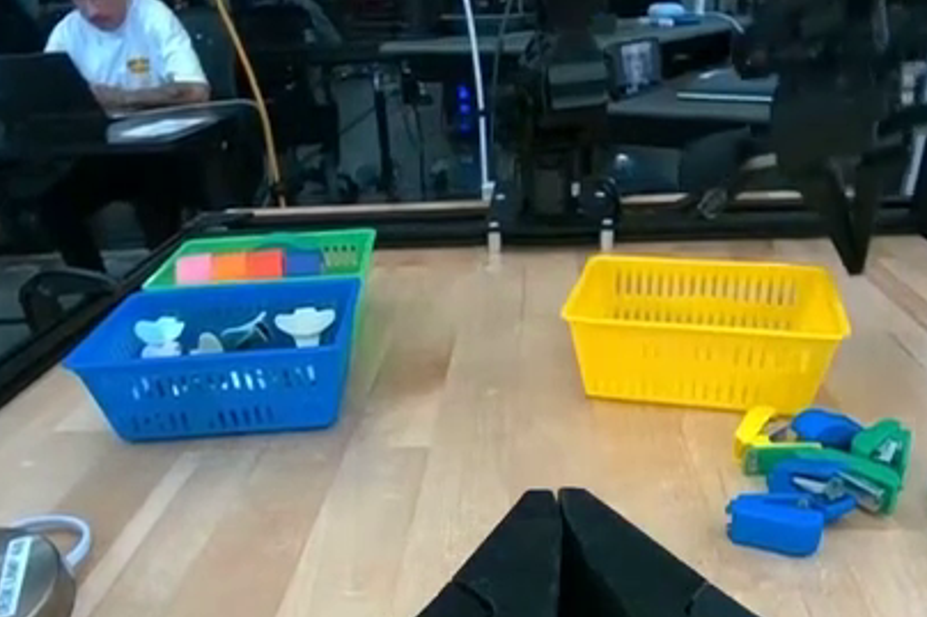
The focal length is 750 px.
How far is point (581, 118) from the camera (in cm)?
65.0
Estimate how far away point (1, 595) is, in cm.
29.0
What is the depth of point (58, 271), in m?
0.603
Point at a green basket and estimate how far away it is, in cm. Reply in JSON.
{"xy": [345, 246], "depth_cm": 58.7}
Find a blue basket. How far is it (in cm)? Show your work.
Location: (237, 393)
Edges: (72, 371), (349, 351)
Size in the image = sqrt((349 - 72)**2 + (371 - 351)**2) = 278 px
Physical size ~ 14.7 cm
Depth = focal length * physical size / size in the image = 750 * 14.7 / 278 = 39.7 cm
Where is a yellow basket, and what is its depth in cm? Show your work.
Location: (700, 331)
Edges: (571, 327), (839, 340)
Size in the image = sqrt((839 - 571)**2 + (340 - 327)**2) = 268 px
Physical size ~ 13.9 cm
Depth = focal length * physical size / size in the image = 750 * 13.9 / 268 = 38.9 cm
